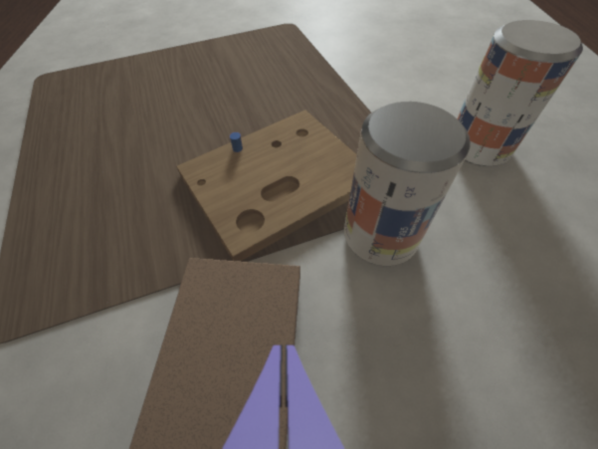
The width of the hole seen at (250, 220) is 2.6 centimetres.
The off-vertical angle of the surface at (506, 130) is 0 deg.
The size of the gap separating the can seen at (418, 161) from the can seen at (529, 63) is 10.6 centimetres.
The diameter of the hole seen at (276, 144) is 1.2 centimetres.
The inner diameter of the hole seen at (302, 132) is 1.4 centimetres.
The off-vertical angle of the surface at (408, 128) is 90 deg.
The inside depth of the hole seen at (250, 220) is 0.7 centimetres.
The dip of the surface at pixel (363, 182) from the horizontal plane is 90 deg.
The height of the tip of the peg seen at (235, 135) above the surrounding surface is 1.8 centimetres.
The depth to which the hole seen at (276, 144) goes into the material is 0.6 centimetres.
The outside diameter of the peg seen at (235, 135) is 1.1 centimetres.
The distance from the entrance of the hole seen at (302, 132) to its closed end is 0.4 centimetres.
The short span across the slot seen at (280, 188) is 2.2 centimetres.
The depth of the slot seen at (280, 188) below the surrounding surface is 0.7 centimetres.
